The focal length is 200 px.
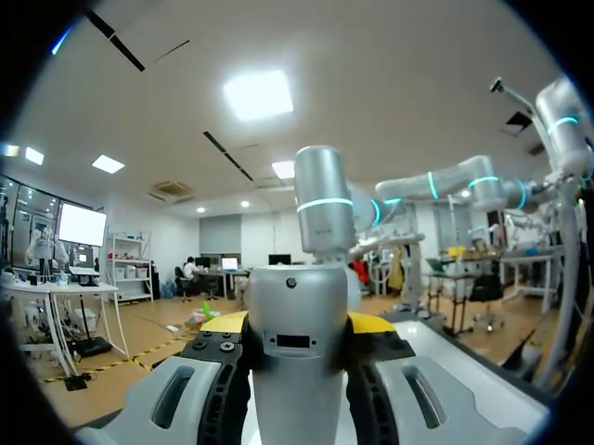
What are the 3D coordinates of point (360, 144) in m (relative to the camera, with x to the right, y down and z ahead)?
(0.880, -1.277, 2.654)

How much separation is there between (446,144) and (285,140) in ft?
8.55

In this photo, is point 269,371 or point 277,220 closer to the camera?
point 269,371

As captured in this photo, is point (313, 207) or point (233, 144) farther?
point (233, 144)

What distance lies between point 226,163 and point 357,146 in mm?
2131

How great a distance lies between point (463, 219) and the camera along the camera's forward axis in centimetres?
364.8

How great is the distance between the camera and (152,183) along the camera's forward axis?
3.12 meters

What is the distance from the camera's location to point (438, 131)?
81.58 inches

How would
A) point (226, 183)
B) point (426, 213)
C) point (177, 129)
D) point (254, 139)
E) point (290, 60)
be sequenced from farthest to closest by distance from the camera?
1. point (426, 213)
2. point (226, 183)
3. point (254, 139)
4. point (177, 129)
5. point (290, 60)

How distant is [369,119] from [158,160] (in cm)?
322.9

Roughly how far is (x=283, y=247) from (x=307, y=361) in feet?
17.44

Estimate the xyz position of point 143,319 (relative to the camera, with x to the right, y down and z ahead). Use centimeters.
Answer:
(-261.4, 148.9, 220.4)

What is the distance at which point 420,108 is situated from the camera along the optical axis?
5.668 ft

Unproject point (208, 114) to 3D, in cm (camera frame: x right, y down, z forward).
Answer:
(-107.4, -132.7, 179.9)

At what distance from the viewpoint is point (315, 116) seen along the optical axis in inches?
81.56

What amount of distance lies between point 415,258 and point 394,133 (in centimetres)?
172.6

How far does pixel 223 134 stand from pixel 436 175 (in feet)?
8.17

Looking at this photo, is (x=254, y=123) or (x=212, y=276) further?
(x=212, y=276)

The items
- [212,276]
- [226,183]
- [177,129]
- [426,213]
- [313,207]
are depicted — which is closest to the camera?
[313,207]

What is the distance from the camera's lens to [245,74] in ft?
4.45

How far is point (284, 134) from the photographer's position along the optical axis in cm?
241.9

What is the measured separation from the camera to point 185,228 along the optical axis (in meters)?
5.17

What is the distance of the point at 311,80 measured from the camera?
1.51m
